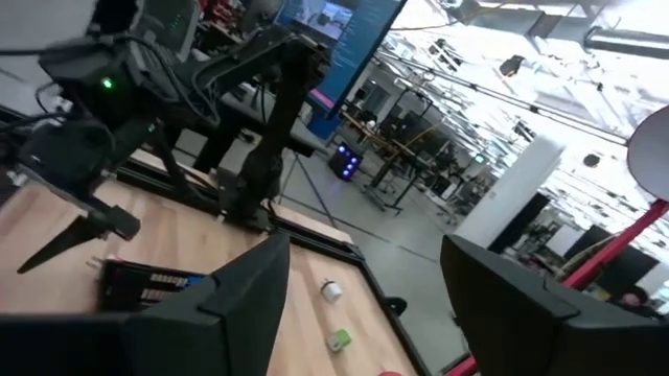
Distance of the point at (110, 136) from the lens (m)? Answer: 0.353 m
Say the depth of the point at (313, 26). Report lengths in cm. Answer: 122.8 cm
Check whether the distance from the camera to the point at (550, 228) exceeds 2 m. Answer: Yes
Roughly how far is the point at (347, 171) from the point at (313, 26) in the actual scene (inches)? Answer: 181.3 in
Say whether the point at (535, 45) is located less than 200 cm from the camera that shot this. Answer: No
